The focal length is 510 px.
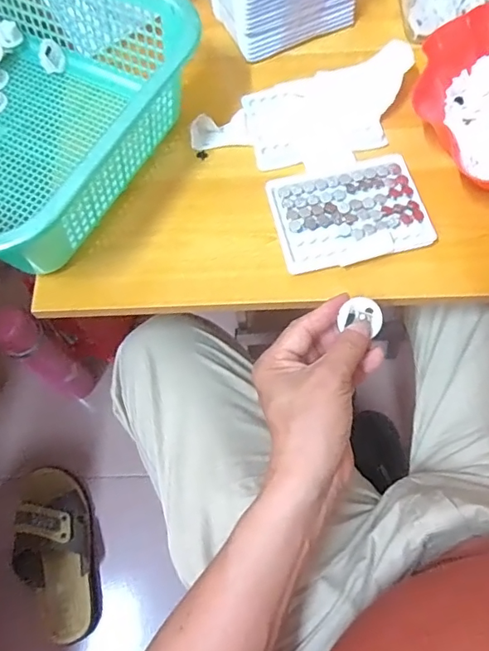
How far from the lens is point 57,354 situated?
82.9 cm

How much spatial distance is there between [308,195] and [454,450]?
0.279 m

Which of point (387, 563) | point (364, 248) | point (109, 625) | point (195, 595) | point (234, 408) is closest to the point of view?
point (195, 595)

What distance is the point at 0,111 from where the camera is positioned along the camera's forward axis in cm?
54.1

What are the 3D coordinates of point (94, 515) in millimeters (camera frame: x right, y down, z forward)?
(-253, 321, 865)

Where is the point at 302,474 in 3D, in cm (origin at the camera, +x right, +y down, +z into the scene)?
(3.6, 9.3, 31.9)

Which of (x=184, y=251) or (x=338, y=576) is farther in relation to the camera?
(x=184, y=251)

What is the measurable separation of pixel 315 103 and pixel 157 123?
0.162 m

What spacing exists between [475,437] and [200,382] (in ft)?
0.874

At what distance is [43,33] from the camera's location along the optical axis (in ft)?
1.840

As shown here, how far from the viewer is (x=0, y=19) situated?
0.568m

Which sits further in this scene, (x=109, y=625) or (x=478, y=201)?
(x=109, y=625)

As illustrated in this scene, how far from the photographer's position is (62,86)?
0.561 metres

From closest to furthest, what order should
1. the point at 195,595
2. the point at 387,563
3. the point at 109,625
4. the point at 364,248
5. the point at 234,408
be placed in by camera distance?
the point at 195,595 → the point at 387,563 → the point at 364,248 → the point at 234,408 → the point at 109,625

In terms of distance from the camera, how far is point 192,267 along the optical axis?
46.4cm

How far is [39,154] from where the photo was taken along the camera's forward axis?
1.767 feet

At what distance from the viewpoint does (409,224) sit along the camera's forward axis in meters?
0.453

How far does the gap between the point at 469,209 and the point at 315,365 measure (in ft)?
0.794

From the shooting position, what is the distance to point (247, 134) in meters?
0.511

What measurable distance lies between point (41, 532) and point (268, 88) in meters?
0.728

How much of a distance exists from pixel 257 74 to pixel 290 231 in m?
0.211

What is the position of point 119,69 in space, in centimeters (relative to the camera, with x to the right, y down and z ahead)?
(-13.4, -27.4, 54.8)

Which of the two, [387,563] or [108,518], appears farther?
[108,518]
